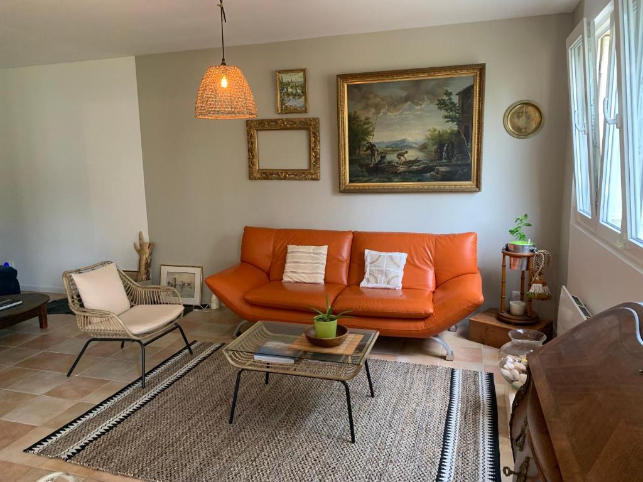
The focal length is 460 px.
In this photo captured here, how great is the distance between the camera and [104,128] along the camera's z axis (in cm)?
510

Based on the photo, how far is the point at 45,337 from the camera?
165 inches

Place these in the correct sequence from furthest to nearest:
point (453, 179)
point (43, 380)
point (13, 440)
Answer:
point (453, 179) > point (43, 380) > point (13, 440)

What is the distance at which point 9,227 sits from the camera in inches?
224

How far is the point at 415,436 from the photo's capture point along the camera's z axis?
2.53m

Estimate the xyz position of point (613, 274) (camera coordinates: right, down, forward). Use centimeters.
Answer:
(154, 18, 241)

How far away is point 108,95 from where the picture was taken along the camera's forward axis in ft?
16.4

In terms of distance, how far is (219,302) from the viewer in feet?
16.3

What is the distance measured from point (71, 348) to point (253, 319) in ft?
5.24

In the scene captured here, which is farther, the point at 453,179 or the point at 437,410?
the point at 453,179

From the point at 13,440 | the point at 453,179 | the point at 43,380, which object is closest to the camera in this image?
the point at 13,440

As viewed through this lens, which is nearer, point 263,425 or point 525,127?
point 263,425

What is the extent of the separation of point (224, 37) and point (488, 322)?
3.44 meters

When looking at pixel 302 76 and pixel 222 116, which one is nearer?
pixel 222 116

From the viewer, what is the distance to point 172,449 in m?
2.47

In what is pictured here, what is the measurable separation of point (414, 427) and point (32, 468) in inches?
80.2

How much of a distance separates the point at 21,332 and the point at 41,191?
1.94m

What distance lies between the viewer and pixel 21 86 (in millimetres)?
5328

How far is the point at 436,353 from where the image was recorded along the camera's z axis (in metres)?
3.63

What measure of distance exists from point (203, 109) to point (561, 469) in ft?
9.10

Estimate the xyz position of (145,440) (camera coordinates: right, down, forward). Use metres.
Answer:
(-0.99, 1.12, 2.56)

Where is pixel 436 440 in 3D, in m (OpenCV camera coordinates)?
(0.62, 1.08, 2.48)

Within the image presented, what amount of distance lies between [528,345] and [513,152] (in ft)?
6.03
